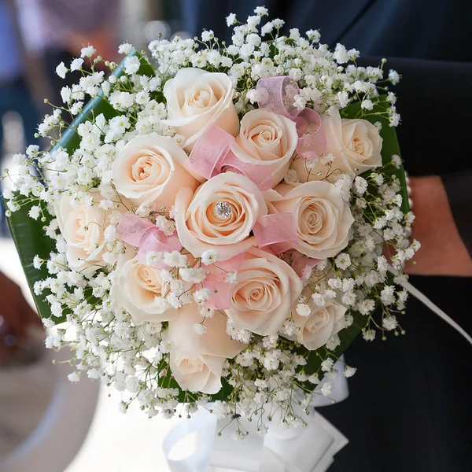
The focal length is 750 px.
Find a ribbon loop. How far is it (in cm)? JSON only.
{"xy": [223, 158], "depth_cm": 44.4}
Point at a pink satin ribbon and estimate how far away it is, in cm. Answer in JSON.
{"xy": [285, 107], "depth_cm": 47.0}
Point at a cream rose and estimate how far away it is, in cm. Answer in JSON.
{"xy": [219, 215], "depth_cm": 43.1}
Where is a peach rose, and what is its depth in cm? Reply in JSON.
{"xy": [344, 148], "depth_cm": 46.7}
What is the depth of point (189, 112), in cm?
45.8
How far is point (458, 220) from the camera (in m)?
0.556
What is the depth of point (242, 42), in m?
0.514
